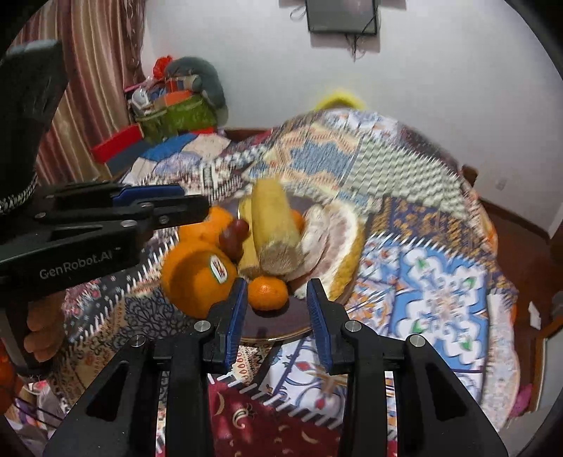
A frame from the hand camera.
Roughly how far is the point at (431, 110) from the point at (127, 275) in the actual scene?
Options: 302 centimeters | 605 centimeters | 151 centimeters | 75 centimeters
151 centimeters
How far does the point at (282, 391) lie from the point of view of this shot?
Options: 8 centimeters | 5 centimeters | 13 centimeters | 22 centimeters
13 centimeters
For the point at (415, 290) and the point at (414, 80), whose distance to the camera is larger?
Options: the point at (414, 80) | the point at (415, 290)
the point at (414, 80)
Where along the depth axis is the point at (338, 277), counting from the camera?
Options: 18 centimeters | 37 centimeters
18 centimeters
Estimate how far from the lens the point at (127, 275) is.
Options: 21 centimeters | 79 centimeters | 41 centimeters
21 centimeters
Along the viewing direction, how far away is the point at (437, 115)?
Options: 31 centimeters | 18 centimeters | 52 centimeters | 88 centimeters
88 centimeters
